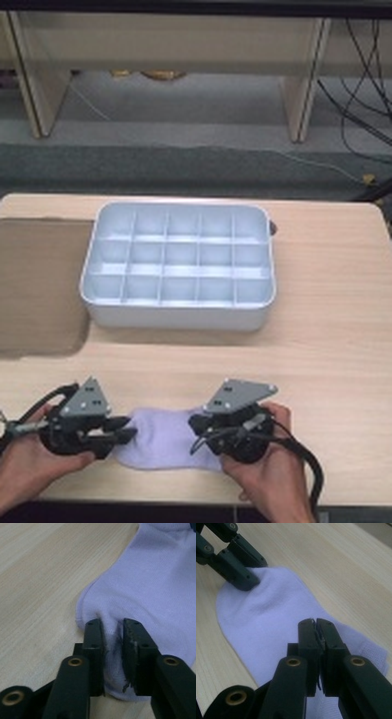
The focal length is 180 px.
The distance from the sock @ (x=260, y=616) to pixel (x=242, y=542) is 2.8 inches.
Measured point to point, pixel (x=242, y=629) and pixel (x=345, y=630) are 3.6 inches apart.
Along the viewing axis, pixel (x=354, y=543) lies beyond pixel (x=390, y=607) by 1.8 inches.
